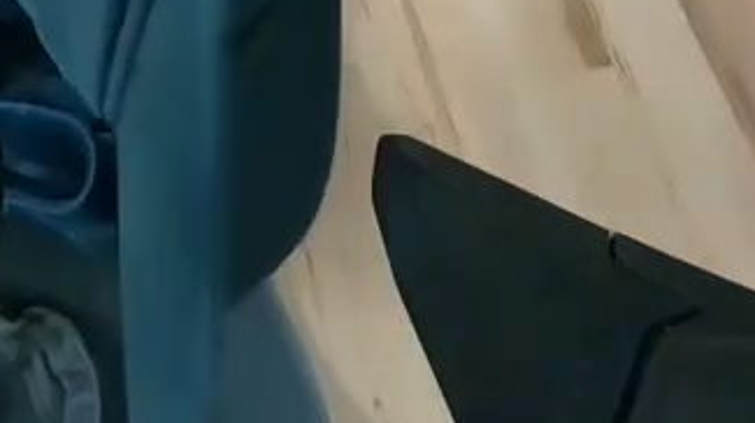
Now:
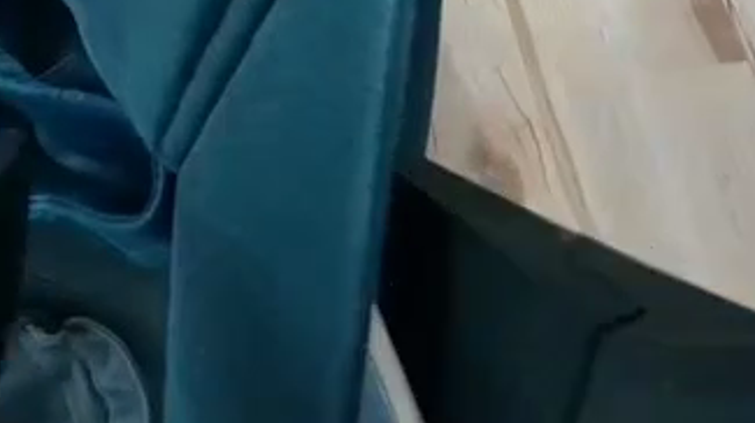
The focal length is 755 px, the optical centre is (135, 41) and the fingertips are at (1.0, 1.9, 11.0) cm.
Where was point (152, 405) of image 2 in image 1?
[101, 383]
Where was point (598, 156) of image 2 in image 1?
[488, 154]
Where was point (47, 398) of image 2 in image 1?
[10, 383]
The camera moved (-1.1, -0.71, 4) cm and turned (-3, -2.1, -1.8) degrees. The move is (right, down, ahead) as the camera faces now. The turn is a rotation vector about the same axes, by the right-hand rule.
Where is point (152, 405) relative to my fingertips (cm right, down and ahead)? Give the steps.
Match in image 1: (101, 383)
Lens distortion: small
Corrected for the turn = (101, 383) rotated by (3, 2.1, 1.8) degrees = (119, 335)
Disparity in y = 335 - 405 = -70 px
Pixels from centre = 335 - 41 = 294 px
Depth = (focal length * move down - pixels from centre * move ahead) / disparity = (755 * (-0.71) - 294 * 4) / (-70) = (-536.05 - 1176) / (-70) = -1712.05 / (-70) = 24.5 cm
Right of the camera = (x - centre x) * depth / focal length = (152 - 135) * 24.5 / 755 = 0.6 cm
Down from the camera = (y - centre y) * depth / focal length = (405 - 41) * 24.5 / 755 = 11.8 cm
From the fingertips = (right, down, depth) - fingertips = (0.6, 11.8, 24.5) - (1.0, 1.9, 11.0) = (-0.4, 9.9, 13.5) cm
Would the fingertips close on that exact spot? no
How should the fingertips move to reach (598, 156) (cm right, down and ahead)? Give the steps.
Match in image 1: (488, 154)
Lens distortion: small
Corrected for the turn = (488, 154) rotated by (3, 2.1, 1.8) degrees = (517, 127)
Disparity in x = 517 - 598 = -81 px
Pixels from centre = 517 - 135 = 382 px
Depth = (focal length * move right - pixels from centre * move ahead) / disparity = (755 * (-1.1) - 382 * 4) / (-81) = (-830.5 - 1528) / (-81) = -2358.5 / (-81) = 29.1 cm
Right of the camera ~ 18.1 cm
Down from the camera ~ 4.5 cm
From the fingertips = (right, down, depth) - fingertips = (18.1, 4.5, 29.1) - (1.0, 1.9, 11.0) = (17.1, 2.6, 18.1) cm
Would the fingertips close on that exact spot? no
